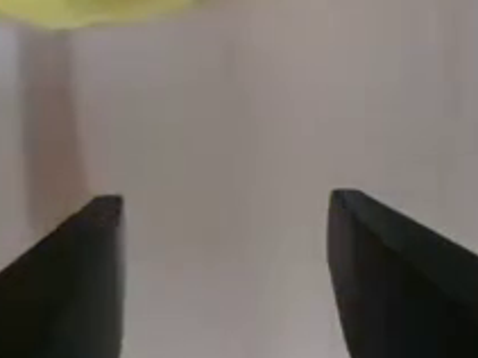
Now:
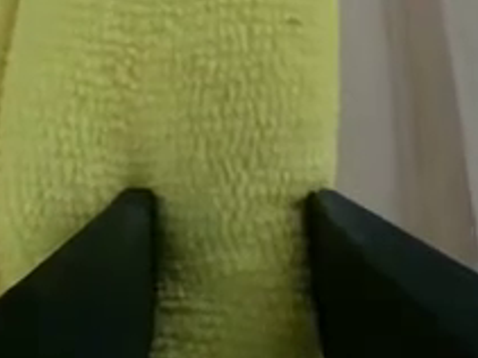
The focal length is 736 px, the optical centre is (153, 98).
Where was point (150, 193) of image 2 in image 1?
moved
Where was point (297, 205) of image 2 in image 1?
on the gripper
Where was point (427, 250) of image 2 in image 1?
on the gripper
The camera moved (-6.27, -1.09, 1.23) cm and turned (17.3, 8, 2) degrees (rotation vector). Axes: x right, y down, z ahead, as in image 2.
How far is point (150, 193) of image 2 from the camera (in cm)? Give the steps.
In image 1: it moved, so can't triangulate
Depth by eye: about 10.5 cm
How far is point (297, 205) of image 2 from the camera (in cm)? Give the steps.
In image 1: it moves with the camera, so can't triangulate
Depth by eye: about 10.2 cm
